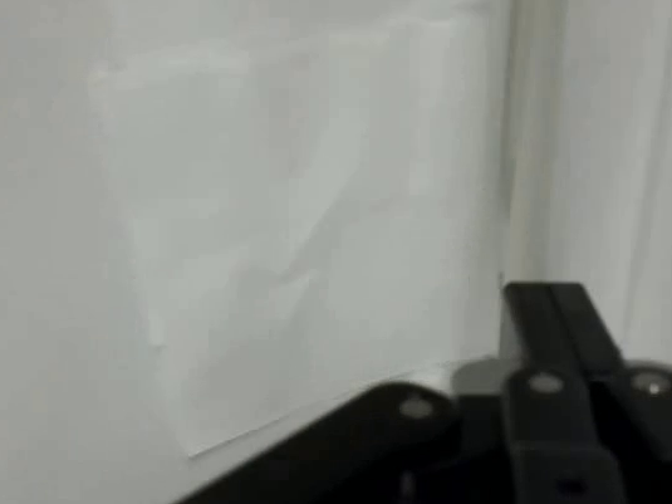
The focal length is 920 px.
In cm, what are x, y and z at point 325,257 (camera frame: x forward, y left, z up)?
(31.9, 0.3, -0.2)

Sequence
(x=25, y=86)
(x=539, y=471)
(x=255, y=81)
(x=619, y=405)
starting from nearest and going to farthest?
(x=539, y=471)
(x=619, y=405)
(x=25, y=86)
(x=255, y=81)

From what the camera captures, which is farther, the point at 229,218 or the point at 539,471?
the point at 229,218

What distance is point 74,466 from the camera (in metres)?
0.299

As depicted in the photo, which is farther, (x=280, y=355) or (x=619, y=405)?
(x=280, y=355)

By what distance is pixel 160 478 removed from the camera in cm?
31.5

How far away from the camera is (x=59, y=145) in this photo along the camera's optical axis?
0.871 ft

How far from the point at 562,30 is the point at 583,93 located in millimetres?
28

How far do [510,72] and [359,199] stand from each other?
0.074m

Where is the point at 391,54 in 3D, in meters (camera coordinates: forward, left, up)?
(0.307, -0.019, 0.066)

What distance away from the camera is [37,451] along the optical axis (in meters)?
0.291

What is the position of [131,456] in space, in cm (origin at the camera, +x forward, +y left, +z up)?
(30.7, 6.7, -6.8)

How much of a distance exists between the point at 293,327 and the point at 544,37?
139 millimetres

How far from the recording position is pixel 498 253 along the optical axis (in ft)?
1.163

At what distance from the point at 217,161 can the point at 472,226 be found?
0.347 feet

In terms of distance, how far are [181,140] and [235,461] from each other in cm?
11.8

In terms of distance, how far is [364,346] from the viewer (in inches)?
13.33

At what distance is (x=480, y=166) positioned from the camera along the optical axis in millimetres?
338

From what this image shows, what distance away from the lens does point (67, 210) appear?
0.273m

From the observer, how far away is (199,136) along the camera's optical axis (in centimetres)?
28.4

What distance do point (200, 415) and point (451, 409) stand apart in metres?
0.206

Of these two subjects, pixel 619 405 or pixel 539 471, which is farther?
pixel 619 405

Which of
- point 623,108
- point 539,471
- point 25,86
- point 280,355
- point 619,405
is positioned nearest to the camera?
point 539,471
